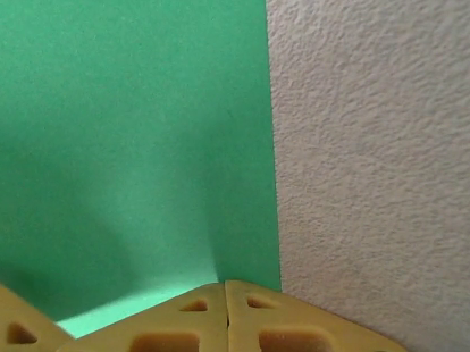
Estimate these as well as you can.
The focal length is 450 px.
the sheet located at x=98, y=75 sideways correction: 2.3 centimeters left
